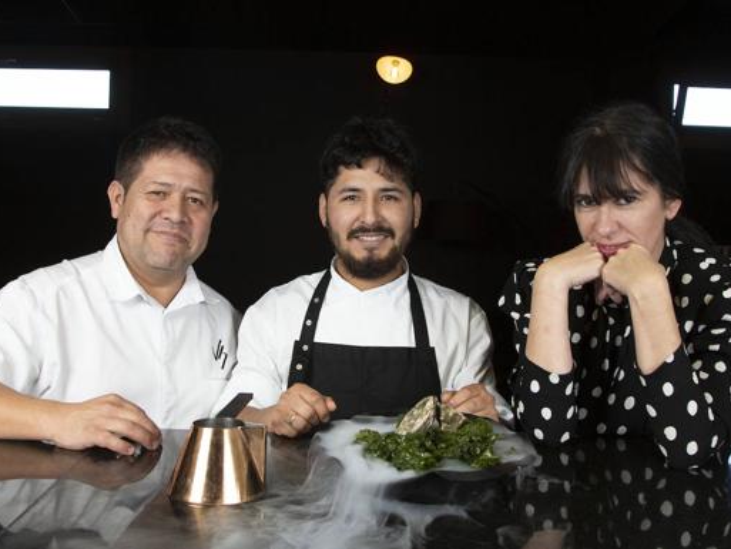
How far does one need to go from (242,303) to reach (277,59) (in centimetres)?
69

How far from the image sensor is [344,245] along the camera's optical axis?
57.8 inches

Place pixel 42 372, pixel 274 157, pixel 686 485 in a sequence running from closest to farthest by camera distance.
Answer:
pixel 686 485, pixel 42 372, pixel 274 157

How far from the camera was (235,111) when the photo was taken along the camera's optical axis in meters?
2.33

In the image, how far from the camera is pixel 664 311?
1034 mm

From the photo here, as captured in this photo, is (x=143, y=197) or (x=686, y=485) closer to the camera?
(x=686, y=485)

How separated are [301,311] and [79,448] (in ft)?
1.92

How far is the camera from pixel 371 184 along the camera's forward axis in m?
1.48

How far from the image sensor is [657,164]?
1.18m

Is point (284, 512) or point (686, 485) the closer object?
point (284, 512)

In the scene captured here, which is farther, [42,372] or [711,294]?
[42,372]

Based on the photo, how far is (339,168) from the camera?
1507 mm

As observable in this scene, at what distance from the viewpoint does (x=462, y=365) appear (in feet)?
4.96

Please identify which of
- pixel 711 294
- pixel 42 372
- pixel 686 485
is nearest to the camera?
pixel 686 485

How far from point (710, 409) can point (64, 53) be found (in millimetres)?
1923

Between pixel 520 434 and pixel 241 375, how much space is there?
51 cm

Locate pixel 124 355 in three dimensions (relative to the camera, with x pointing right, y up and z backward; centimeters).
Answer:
(-42, -14, -143)

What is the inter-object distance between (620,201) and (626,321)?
0.19 meters

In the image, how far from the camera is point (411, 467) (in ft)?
2.84

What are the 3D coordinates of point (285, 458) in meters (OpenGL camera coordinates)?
(-0.09, -0.21, -0.94)

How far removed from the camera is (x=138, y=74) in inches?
90.7

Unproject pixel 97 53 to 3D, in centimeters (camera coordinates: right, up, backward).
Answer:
(-75, 62, -228)

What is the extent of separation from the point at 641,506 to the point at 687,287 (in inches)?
19.1
